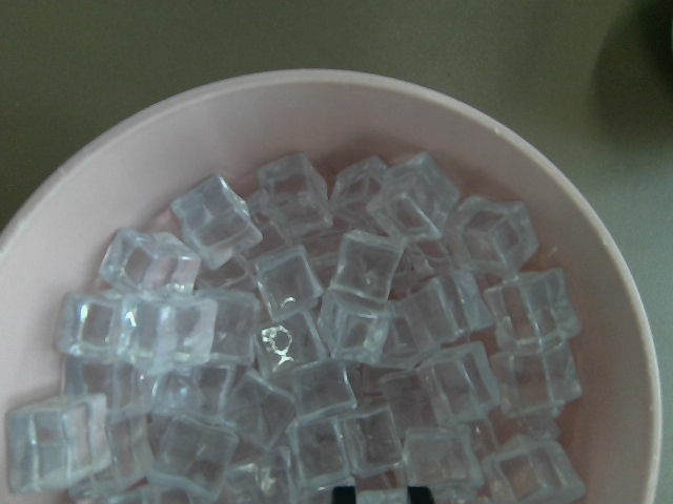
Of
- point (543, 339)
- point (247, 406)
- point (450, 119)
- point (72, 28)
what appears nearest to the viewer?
point (450, 119)

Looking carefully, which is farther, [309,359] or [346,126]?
[309,359]

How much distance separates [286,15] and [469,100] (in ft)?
0.331

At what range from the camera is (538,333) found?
167 millimetres

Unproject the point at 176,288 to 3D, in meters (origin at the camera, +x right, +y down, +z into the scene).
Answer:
(-0.059, 0.014, 0.178)

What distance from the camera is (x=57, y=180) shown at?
0.125m

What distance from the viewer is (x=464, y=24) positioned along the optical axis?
25.1 cm

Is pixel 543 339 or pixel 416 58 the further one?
pixel 416 58

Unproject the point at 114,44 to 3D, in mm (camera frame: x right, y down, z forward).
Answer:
(-105, -96, 227)

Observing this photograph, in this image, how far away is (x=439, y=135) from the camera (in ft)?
0.498

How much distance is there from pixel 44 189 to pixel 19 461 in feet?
0.286

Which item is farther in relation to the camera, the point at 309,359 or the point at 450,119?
the point at 309,359

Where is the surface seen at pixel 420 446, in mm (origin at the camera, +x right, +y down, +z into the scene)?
(30, 73, 180)

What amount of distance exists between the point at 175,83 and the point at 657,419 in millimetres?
232

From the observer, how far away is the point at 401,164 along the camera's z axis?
0.566 feet

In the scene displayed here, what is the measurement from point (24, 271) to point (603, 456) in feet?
0.625

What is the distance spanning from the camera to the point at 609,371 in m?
0.159

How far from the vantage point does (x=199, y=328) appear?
174 mm

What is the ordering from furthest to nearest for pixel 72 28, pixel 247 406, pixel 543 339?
pixel 72 28
pixel 247 406
pixel 543 339

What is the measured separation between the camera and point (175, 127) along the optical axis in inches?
5.46

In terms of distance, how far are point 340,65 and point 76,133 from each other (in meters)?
0.128

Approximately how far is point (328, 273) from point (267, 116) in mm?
65

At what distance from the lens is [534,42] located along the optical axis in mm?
256
